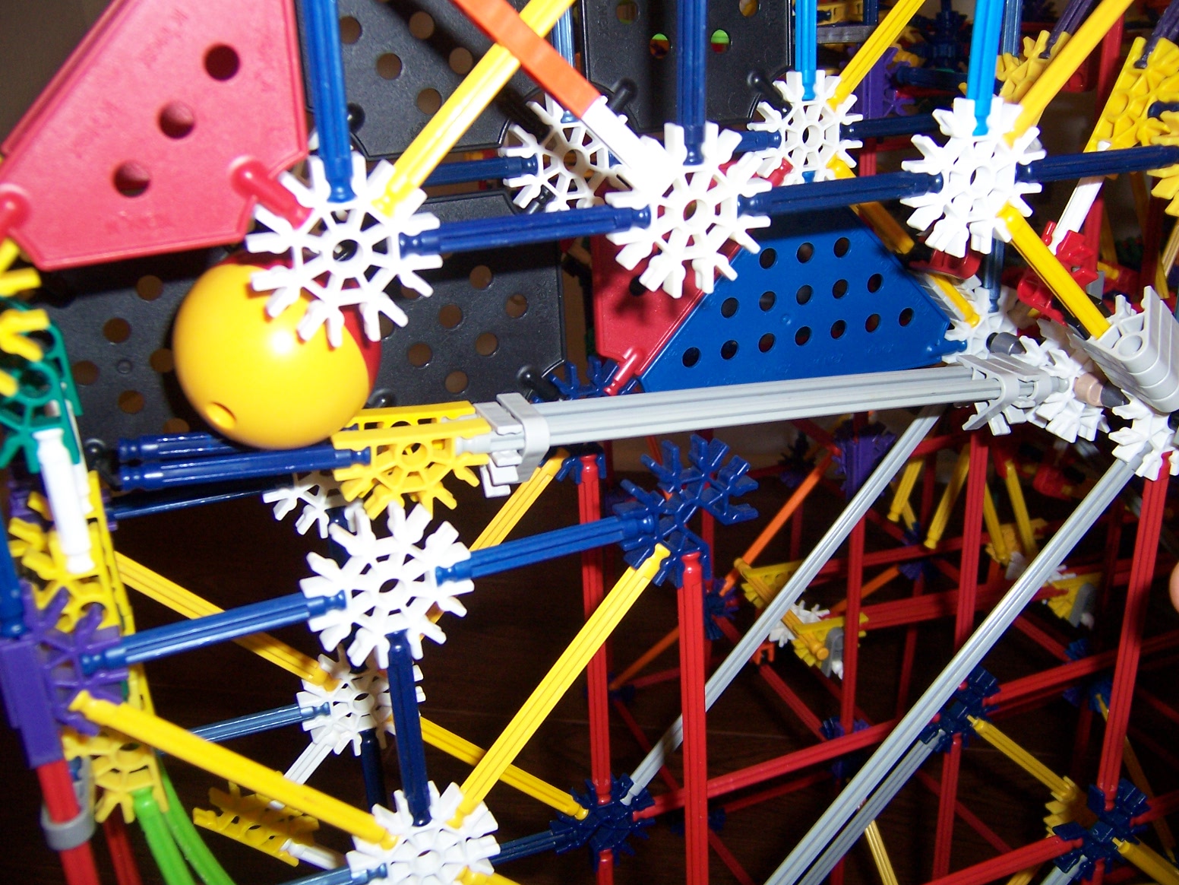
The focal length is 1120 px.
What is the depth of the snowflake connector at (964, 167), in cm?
26.7
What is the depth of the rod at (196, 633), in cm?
23.7
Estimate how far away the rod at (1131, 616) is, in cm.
35.1
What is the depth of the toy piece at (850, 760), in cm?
55.7
